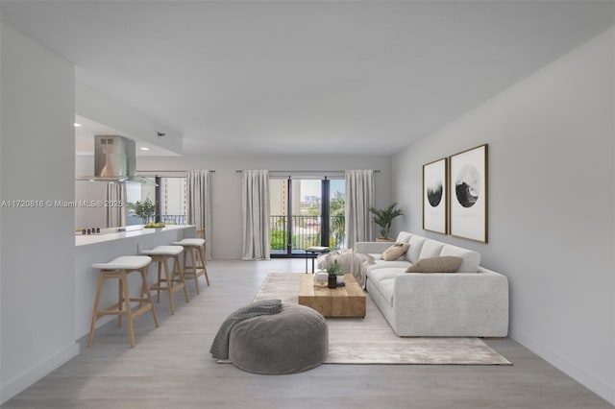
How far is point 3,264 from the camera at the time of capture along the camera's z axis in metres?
2.36

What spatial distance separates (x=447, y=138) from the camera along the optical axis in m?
5.22

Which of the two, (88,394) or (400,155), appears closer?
(88,394)

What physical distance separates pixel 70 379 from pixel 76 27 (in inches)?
99.2

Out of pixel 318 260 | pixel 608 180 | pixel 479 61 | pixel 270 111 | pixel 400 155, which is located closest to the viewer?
pixel 608 180

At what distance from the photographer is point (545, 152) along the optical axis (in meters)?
3.05

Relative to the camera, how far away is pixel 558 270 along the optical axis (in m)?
2.89

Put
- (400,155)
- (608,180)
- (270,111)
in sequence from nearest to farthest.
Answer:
(608,180) → (270,111) → (400,155)

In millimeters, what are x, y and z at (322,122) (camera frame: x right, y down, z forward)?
(211, -1164, 5086)

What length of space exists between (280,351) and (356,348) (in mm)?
821

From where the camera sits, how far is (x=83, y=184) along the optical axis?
8.27m

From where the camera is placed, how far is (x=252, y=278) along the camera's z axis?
6324 millimetres

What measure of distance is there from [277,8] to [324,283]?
3305 millimetres

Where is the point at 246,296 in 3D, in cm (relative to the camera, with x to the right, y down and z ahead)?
(-88, 132, 517)

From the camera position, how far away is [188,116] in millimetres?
4773

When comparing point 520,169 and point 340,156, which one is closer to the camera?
point 520,169

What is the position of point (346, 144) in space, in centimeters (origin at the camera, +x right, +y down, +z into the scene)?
(75, -116, 693)

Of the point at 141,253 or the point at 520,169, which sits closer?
the point at 520,169

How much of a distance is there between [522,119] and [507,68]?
57 centimetres

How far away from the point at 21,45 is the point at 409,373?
372 cm

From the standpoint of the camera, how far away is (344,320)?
13.3ft

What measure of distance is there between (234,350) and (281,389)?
1.82ft

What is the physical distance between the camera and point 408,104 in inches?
165
